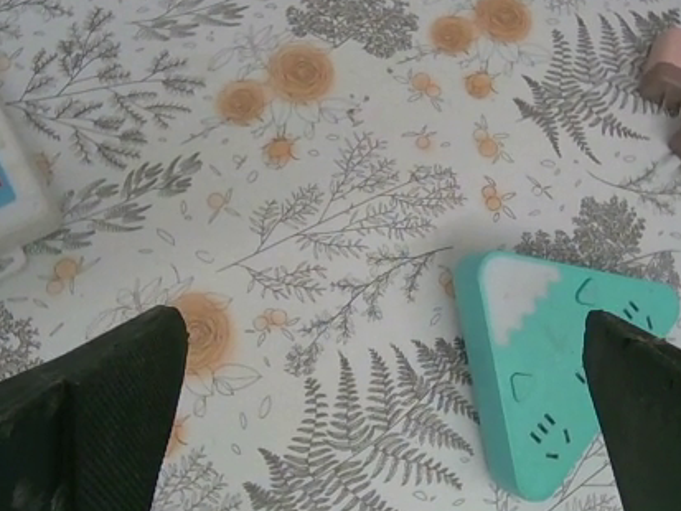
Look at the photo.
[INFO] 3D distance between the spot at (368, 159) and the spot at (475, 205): 73 mm
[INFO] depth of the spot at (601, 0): 447 mm
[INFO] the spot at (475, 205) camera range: 402 mm
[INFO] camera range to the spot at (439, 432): 369 mm
